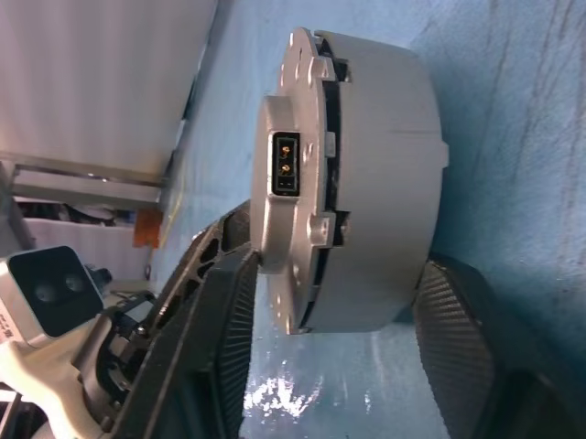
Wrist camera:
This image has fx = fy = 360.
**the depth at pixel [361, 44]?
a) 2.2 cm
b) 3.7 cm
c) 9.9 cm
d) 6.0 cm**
c

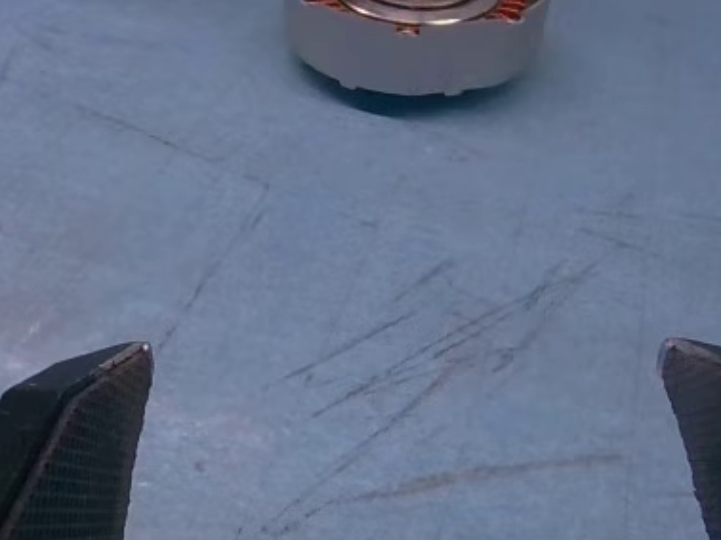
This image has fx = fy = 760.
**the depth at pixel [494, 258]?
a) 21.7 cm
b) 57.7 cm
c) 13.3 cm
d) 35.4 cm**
a

